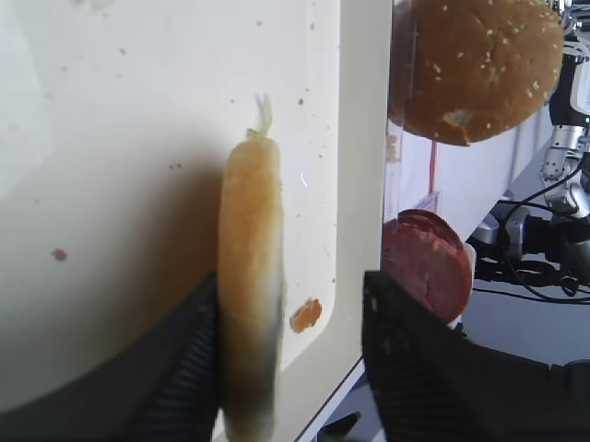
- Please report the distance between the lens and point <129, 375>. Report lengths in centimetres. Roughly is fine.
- ~7 centimeters
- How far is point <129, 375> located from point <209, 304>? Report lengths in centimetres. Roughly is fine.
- ~3 centimeters
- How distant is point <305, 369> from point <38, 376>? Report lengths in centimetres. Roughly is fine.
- ~14 centimeters
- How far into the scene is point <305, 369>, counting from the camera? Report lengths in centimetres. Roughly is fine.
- ~23 centimeters
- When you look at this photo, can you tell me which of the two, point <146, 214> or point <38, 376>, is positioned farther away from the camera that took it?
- point <146, 214>
